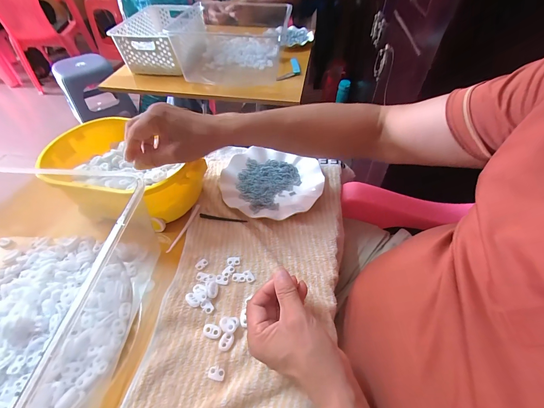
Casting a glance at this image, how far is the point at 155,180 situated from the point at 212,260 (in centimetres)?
15.4

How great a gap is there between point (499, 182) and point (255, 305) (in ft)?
0.885

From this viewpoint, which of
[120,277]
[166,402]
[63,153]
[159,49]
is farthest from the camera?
[159,49]

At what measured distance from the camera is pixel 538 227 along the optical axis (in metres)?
0.205

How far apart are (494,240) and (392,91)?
63.0 cm

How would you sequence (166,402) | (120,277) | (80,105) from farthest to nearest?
(80,105)
(120,277)
(166,402)

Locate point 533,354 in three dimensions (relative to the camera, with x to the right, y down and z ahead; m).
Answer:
(0.184, 0.106, 0.182)

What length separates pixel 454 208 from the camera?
0.473 m

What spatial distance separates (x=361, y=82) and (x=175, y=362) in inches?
53.41

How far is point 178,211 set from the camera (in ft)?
1.391

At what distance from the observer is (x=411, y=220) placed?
18.71 inches

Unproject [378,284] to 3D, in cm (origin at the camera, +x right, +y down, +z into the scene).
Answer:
(12.4, 9.5, 30.4)

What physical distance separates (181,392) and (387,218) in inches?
16.28

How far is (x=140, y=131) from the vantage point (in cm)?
31.6

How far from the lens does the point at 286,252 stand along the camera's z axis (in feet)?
1.277

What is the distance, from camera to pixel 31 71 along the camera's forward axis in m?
1.696

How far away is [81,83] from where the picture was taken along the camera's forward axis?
4.501ft

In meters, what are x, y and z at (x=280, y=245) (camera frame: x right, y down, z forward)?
(0.013, 0.063, 0.397)

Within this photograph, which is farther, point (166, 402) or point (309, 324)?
point (166, 402)

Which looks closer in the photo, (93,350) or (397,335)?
(397,335)

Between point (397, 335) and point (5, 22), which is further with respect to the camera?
point (5, 22)

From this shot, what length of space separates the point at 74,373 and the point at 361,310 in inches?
13.24

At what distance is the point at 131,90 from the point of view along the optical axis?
762 mm
